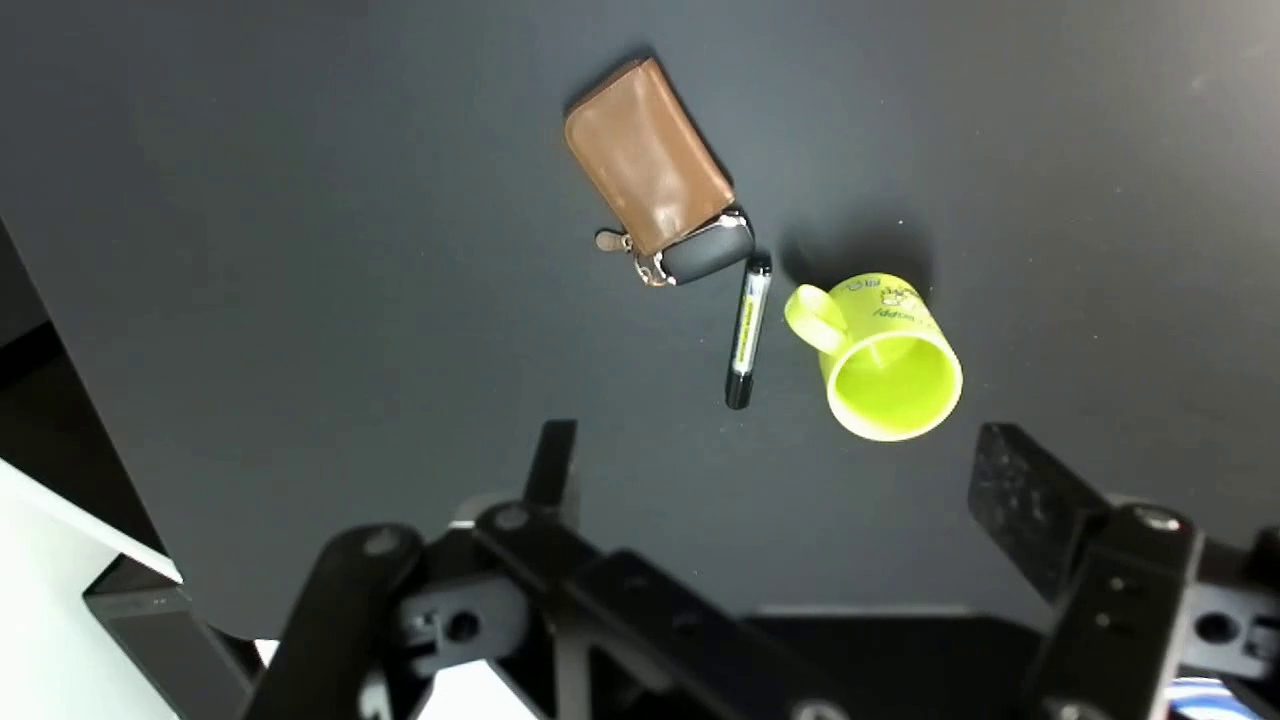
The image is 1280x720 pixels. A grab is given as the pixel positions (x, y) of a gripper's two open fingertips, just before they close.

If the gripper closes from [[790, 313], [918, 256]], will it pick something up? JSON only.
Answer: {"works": false, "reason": "slips"}

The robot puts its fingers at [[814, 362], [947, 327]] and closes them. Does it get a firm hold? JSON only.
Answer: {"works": true}

